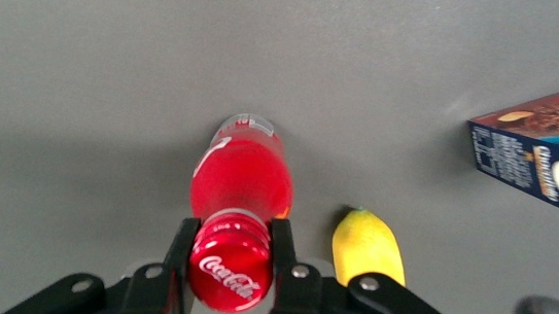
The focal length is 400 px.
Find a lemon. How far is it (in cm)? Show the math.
Location: (364, 245)
Edge pixels: (332, 247), (397, 246)
Span in the image = √((397 − 332)² + (247 − 246)²) = 65 px
Real span ≈ 4.8 cm
Distance = focal length × real span ÷ span in the image = 400 × 4.8 ÷ 65 = 29.5 cm
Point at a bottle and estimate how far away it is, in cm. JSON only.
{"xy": [241, 190], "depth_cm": 17.3}
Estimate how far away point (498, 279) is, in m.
0.34
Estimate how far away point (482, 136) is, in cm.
30.7
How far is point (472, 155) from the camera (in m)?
0.33
